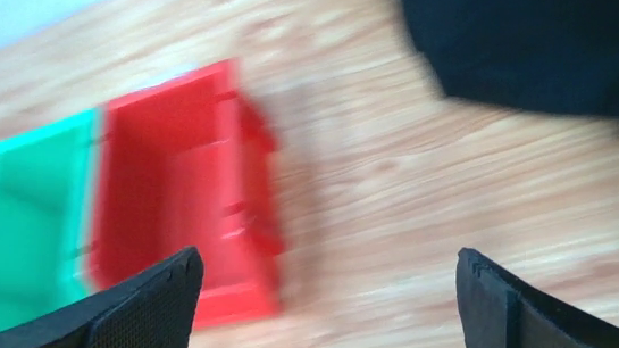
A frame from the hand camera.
[request] need to line the fingers up with the red bin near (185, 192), which way, left or right?
[reply] The side of the gripper that the red bin is on is the left.
[request] Please tell me the depth of the red bin as seen from the camera.
[reply] The red bin is at a depth of 16.4 in.
